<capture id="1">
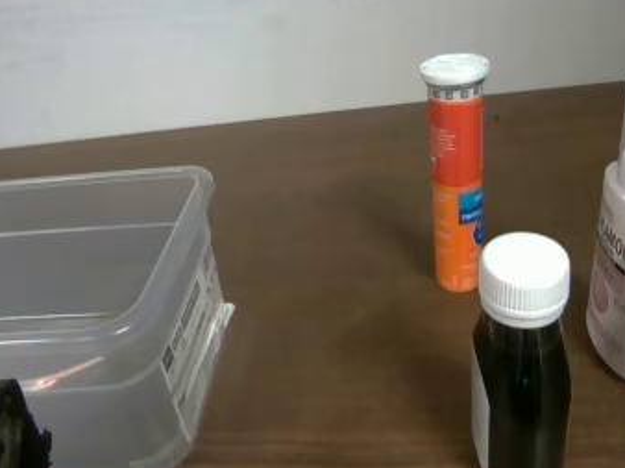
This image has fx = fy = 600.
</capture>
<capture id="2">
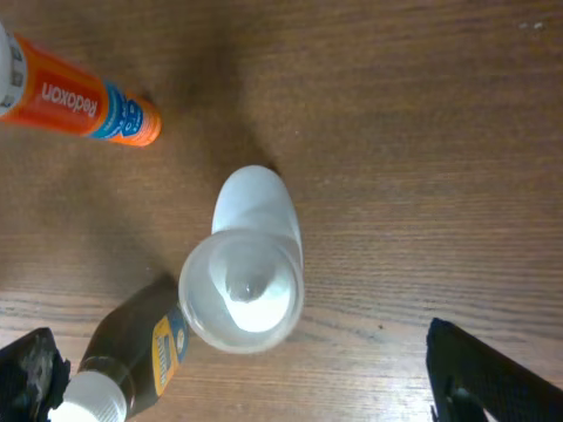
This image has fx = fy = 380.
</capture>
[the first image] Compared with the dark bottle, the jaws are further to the left in the image.
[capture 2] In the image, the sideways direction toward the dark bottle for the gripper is left.
